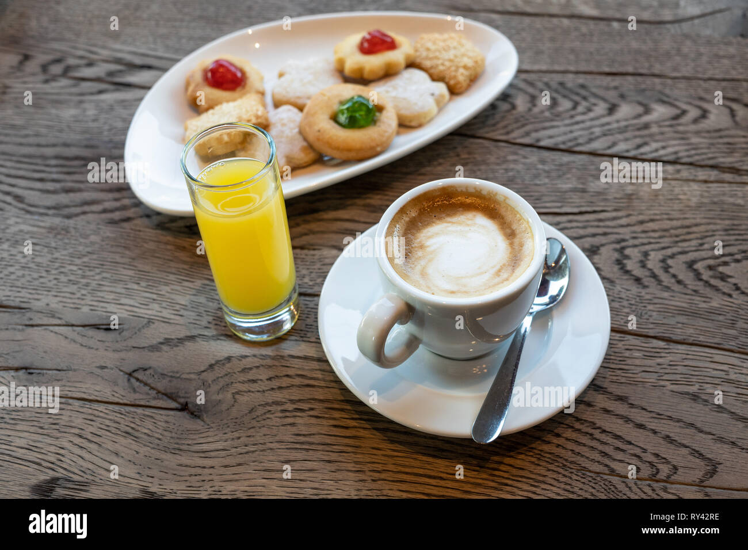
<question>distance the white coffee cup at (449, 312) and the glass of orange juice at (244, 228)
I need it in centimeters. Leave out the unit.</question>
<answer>11.3</answer>
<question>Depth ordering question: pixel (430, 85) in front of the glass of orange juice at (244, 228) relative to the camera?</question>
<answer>no</answer>
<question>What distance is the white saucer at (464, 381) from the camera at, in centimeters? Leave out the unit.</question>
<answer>46.4</answer>
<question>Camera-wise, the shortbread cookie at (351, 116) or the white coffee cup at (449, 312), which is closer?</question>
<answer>white coffee cup</answer>
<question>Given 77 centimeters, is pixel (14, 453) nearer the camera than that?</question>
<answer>yes</answer>
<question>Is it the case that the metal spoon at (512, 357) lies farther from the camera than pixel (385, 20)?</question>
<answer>no</answer>
